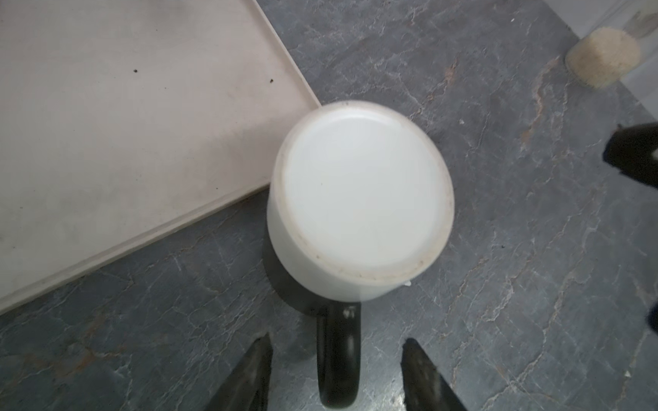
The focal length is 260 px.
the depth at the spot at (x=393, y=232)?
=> ~8.9 cm.
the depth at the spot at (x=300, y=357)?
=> ~16.0 cm.
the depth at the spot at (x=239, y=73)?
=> ~21.7 cm.
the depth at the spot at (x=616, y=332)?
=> ~20.5 cm.
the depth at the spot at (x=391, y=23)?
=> ~28.1 cm.
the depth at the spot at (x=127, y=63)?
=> ~20.2 cm.
